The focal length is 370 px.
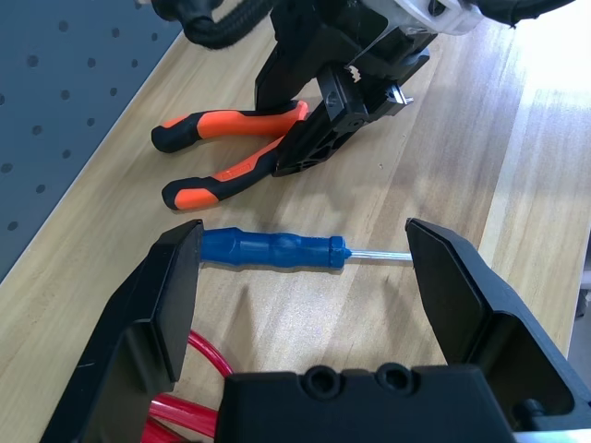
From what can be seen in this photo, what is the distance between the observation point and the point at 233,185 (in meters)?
0.216

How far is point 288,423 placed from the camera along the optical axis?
54mm

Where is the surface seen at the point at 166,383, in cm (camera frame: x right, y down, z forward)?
(-3.3, 4.1, 9.2)

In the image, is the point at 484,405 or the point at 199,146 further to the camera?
the point at 199,146

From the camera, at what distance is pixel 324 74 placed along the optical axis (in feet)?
0.545

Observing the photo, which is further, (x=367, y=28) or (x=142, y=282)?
(x=367, y=28)

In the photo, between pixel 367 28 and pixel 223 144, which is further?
pixel 223 144

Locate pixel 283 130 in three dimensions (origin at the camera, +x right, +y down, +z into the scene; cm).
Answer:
(-0.7, -5.9, 22.9)

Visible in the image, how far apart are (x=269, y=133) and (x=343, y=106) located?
0.079 metres

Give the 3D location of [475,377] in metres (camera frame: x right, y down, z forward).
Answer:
(0.030, 0.026, 0.061)

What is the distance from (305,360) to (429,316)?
0.092 m

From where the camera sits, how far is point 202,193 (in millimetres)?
214

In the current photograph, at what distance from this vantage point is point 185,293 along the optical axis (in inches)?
4.15

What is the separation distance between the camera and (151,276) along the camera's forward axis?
0.092 meters

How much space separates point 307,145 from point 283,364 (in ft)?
0.377

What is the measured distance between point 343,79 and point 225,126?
3.60 inches

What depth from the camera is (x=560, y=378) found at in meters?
0.066

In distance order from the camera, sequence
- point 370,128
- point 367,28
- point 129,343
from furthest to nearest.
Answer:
1. point 370,128
2. point 367,28
3. point 129,343

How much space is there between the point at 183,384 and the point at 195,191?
0.106m

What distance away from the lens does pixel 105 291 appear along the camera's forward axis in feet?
0.676

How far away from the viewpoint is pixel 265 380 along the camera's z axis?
6.0cm

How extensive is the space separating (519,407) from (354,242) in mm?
141

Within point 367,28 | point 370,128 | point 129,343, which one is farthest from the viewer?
point 370,128
